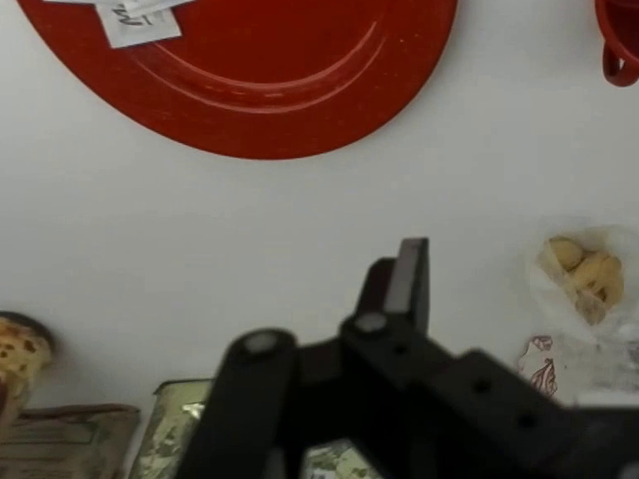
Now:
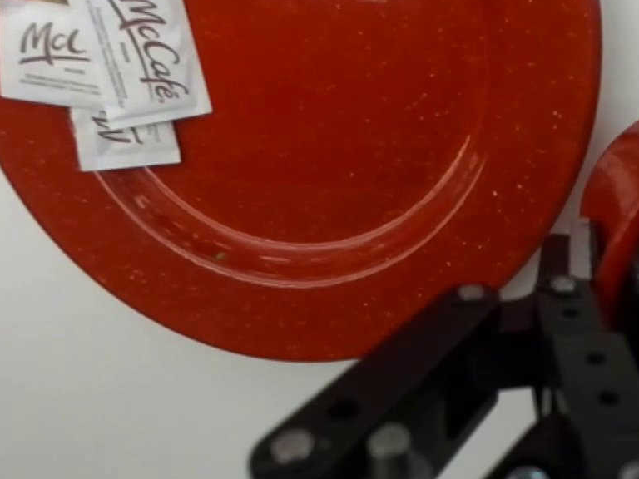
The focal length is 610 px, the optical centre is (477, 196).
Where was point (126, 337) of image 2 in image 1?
[161, 159]
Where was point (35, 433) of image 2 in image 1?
[104, 232]
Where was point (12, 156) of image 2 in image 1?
[60, 42]
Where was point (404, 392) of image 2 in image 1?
on the gripper
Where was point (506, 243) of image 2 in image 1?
[412, 70]
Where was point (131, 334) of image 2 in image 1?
[164, 157]
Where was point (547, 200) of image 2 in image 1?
[435, 42]
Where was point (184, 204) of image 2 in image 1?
[189, 64]
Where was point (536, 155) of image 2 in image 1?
[425, 14]
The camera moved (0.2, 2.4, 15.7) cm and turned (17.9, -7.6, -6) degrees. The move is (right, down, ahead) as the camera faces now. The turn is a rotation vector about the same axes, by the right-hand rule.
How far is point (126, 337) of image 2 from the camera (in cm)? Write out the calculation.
Match in image 1: (161, 159)
Lens distortion: small
Without the rotation = (161, 159) rotated by (-17.9, 7.6, 6) degrees = (248, 321)
Shift in x = 248 - 126 = 122 px
Pixels from centre = 248 - 477 = -229 px
Depth = (focal length * move right - pixels from centre * move ahead) / shift = (610 * 0.2 - (-229) * 15.7) / 122 = (122 - (-3595.3)) / 122 = 3717.3 / 122 = 30.5 cm
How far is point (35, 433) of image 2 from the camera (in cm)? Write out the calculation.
Match in image 1: (104, 232)
Lens distortion: small
Without the rotation = (104, 232) rotated by (-17.9, 7.6, 6) degrees = (179, 387)
Shift in x = 179 - 35 = 144 px
Pixels from centre = 179 - 477 = -298 px
Depth = (focal length * move right - pixels from centre * move ahead) / shift = (610 * 0.2 - (-298) * 15.7) / 144 = (122 - (-4678.6)) / 144 = 4800.6 / 144 = 33.3 cm
